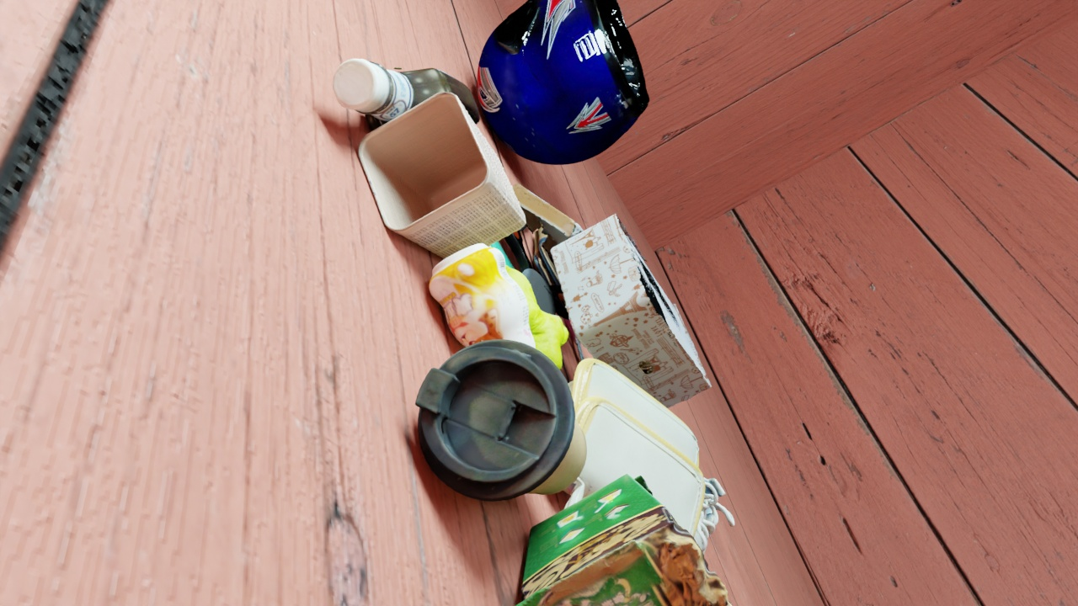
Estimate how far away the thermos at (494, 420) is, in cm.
48.4
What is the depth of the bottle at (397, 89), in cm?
64.4
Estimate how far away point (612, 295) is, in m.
0.77
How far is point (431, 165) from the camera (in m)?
0.58
